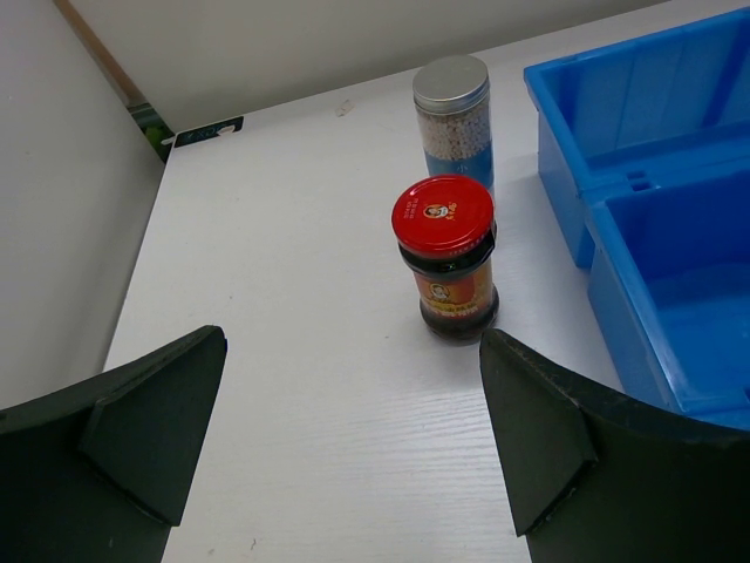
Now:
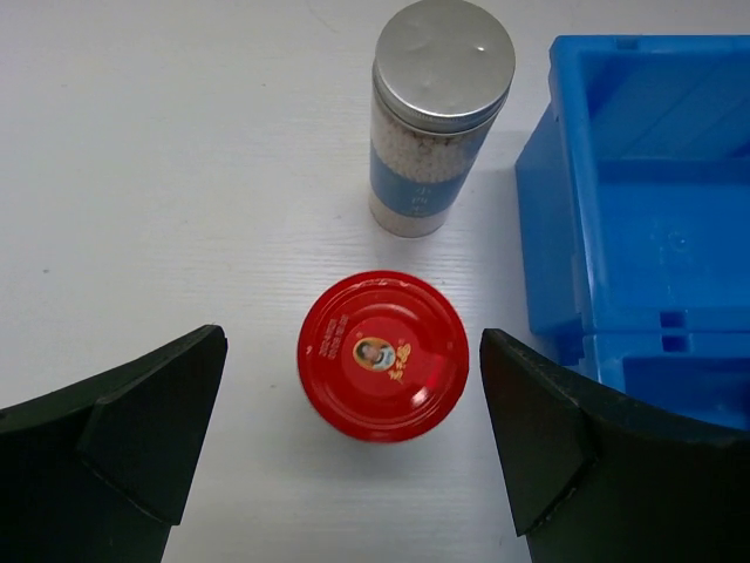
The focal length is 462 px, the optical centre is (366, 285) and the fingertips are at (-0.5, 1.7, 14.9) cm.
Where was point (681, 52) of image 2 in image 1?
[605, 54]
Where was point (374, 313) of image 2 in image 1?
[433, 194]
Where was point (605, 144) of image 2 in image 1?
[597, 141]
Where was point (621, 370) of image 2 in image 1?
[607, 209]
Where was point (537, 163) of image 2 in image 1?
[551, 164]
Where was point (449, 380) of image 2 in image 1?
[482, 215]
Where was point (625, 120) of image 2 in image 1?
[598, 114]
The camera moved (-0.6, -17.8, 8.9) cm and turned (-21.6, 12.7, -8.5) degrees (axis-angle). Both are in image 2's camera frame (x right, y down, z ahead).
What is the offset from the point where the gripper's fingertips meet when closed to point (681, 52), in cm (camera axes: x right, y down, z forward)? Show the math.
Same point in image 1: (605, 54)
Lens distortion: small
With the camera's turn undone = (605, 54) rotated by (21.6, -12.7, 8.5) degrees = (584, -139)
Parallax in y = -139 - 52 = -191 px
Pixels from centre = -139 - 285 = -424 px
Depth = (focal length * move down - pixels from centre * move ahead) / parallax = (462 * (-17.8) - (-424) * 8.9) / (-191) = (-8223.6 - (-3773.6)) / (-191) = -4450 / (-191) = 23.3 cm
Right of the camera: about 16.1 cm
Down from the camera: about -12.0 cm
Offset = (right, down, depth) - fingertips = (16.1, -12.0, 23.3) - (-0.5, 1.7, 14.9) = (16.6, -13.7, 8.4) cm
Is that point where the fingertips would close? no
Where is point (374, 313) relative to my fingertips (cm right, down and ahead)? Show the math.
Same point in image 1: (433, 194)
Lens distortion: small
With the camera's turn undone = (433, 194) rotated by (21.6, -12.7, 8.5) degrees = (361, -4)
Parallax in y = -4 - 313 = -317 px
Pixels from centre = -4 - 285 = -289 px
Depth = (focal length * move down - pixels from centre * move ahead) / parallax = (462 * (-17.8) - (-289) * 8.9) / (-317) = (-8223.6 - (-2572.1)) / (-317) = -5651.5 / (-317) = 17.8 cm
Right of the camera = (x - centre x) * depth / focal length = (374 - 366) * 17.8 / 462 = 0.3 cm
Down from the camera = (y - centre y) * depth / focal length = (313 - 285) * 17.8 / 462 = 1.1 cm
Offset = (right, down, depth) - fingertips = (0.3, 1.1, 17.8) - (-0.5, 1.7, 14.9) = (0.8, -0.6, 2.9) cm
Is that point where the fingertips would close? no
